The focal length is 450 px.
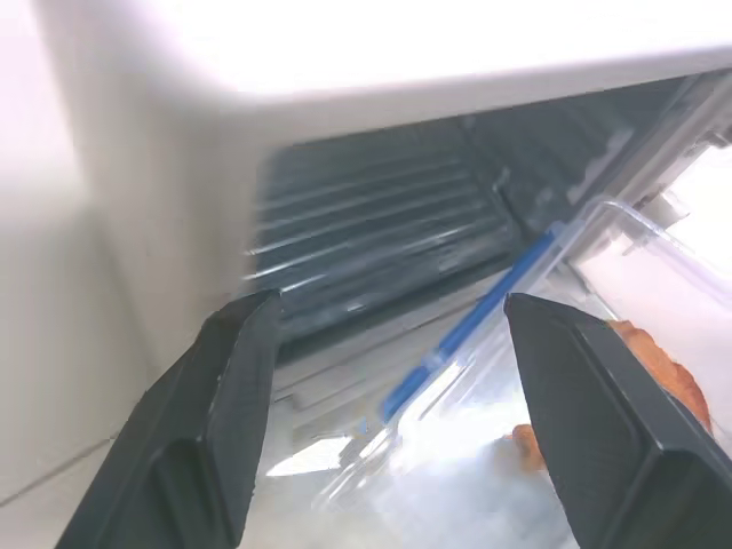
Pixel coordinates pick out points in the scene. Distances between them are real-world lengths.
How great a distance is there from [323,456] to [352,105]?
184 millimetres

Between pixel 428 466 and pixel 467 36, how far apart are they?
19.9cm

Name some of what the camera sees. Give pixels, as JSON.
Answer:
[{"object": "wire rack", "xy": [366, 241]}]

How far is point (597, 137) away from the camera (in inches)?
11.16

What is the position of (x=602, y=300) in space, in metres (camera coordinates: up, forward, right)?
(-0.017, 0.306, 0.161)

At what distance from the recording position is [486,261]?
27.8 centimetres

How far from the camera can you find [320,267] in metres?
0.24

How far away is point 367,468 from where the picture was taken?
220 mm

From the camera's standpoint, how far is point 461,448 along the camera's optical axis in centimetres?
23.4

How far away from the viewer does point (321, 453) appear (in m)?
0.22

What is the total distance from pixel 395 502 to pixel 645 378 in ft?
0.57

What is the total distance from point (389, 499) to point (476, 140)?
0.854ft

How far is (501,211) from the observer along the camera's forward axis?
1.013ft

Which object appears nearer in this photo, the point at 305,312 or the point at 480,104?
the point at 480,104

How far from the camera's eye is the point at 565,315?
84 millimetres

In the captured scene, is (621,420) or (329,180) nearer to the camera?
(621,420)

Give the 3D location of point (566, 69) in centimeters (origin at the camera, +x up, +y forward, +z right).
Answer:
(4.7, 10.1, 4.5)

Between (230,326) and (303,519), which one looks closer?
(230,326)
